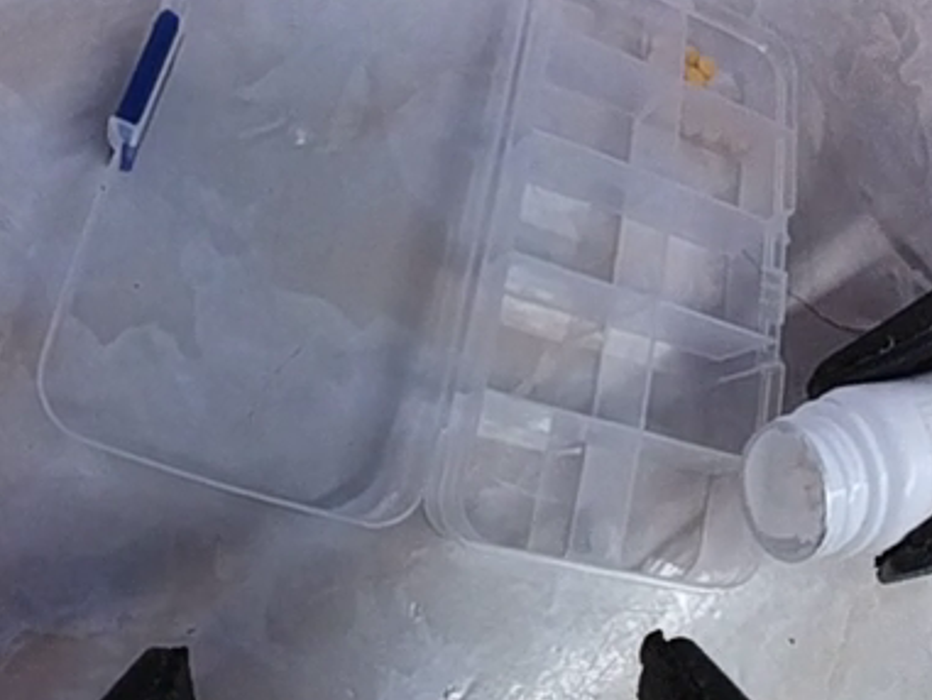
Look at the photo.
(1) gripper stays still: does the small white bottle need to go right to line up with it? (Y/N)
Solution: N
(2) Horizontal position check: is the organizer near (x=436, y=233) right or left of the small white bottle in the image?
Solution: left
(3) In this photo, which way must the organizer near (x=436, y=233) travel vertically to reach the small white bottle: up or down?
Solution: down
